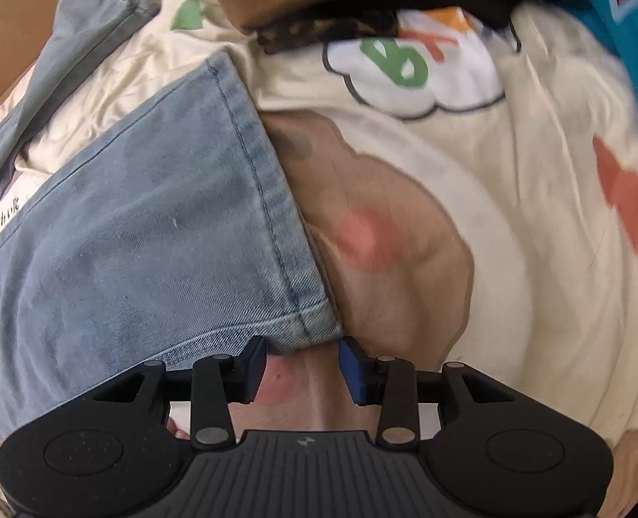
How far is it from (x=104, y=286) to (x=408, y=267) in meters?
0.19

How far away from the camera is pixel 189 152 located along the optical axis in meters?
0.17

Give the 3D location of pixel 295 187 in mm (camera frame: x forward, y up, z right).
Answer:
(165, 39, -12)

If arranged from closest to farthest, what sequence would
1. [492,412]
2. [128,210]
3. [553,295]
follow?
[492,412] < [553,295] < [128,210]

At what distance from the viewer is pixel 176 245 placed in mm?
166

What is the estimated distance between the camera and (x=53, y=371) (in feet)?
0.62

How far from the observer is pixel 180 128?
17.7cm

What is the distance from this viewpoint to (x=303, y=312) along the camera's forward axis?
15.0cm

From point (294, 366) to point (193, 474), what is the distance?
0.381ft

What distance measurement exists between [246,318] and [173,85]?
0.17m

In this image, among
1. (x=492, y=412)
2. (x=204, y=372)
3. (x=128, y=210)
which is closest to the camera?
(x=492, y=412)

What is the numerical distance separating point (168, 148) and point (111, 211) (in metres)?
0.06

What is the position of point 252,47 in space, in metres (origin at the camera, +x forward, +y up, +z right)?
(0.171, 0.142, -0.043)

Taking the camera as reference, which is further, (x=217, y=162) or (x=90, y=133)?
(x=90, y=133)

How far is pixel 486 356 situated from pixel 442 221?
0.234ft

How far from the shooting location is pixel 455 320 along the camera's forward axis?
0.466 ft

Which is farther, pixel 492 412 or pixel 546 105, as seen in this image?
pixel 546 105

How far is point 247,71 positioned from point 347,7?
7.7 cm

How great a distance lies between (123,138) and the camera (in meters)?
0.19

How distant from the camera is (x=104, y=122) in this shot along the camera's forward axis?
20.5cm

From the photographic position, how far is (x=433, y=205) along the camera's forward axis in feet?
0.49

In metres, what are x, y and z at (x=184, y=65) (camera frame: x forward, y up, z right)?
(0.186, 0.146, -0.099)
